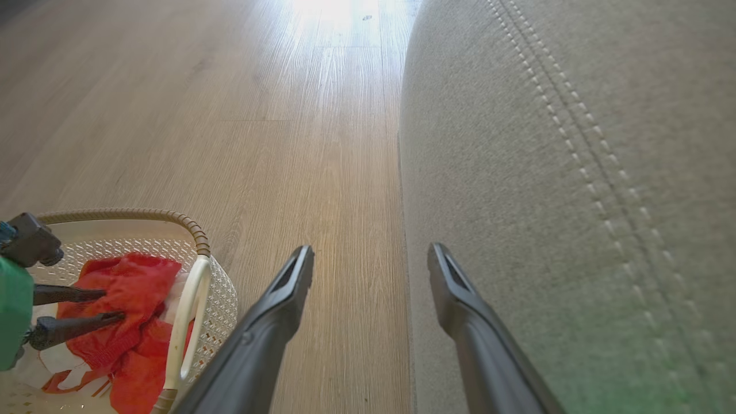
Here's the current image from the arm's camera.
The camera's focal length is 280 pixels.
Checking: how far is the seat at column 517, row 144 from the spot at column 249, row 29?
94.4 centimetres

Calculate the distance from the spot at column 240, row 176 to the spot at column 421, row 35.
40.0 centimetres

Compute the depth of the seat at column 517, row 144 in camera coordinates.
11.8 centimetres

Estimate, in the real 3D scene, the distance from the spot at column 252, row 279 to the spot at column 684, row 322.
43.5 centimetres

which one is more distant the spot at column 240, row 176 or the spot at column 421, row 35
the spot at column 240, row 176

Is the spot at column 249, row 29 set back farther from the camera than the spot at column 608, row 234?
yes

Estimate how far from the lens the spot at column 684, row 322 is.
6.1 centimetres

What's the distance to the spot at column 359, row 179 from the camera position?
51.2 centimetres

